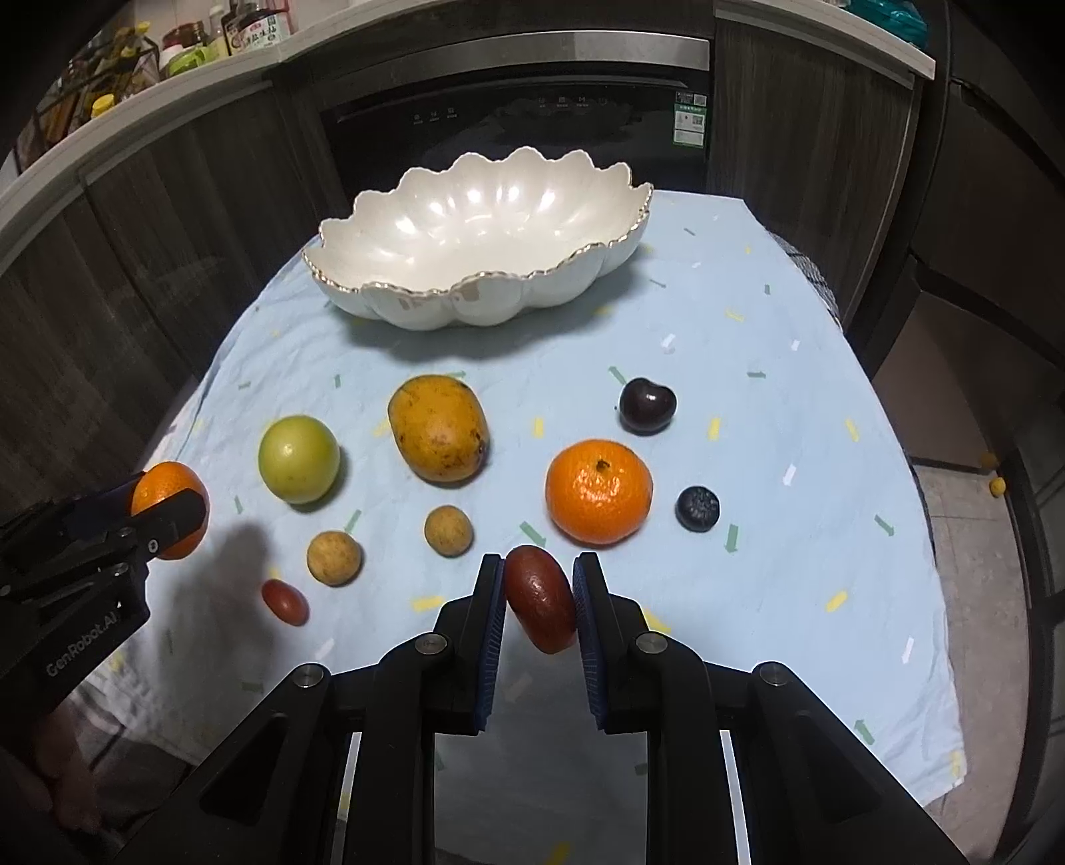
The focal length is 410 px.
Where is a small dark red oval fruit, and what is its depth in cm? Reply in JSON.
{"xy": [539, 599], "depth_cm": 11.0}
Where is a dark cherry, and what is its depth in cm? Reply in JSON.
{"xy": [648, 406], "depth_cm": 20.2}
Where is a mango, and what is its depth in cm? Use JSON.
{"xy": [437, 426], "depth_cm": 19.0}
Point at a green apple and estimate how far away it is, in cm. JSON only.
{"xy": [297, 458], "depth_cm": 18.2}
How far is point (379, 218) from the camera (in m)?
0.336
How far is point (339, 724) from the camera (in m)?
0.061
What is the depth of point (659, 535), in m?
0.182
